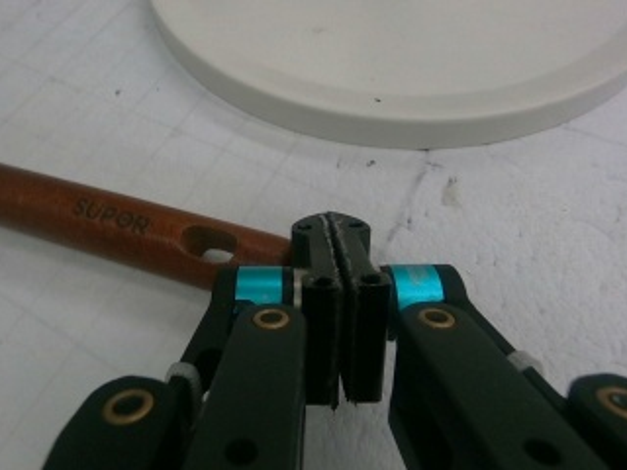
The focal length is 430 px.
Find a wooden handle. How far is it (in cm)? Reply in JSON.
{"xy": [140, 232], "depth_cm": 10.5}
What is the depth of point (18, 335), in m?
0.113
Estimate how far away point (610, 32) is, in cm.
13.4
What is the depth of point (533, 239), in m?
0.115
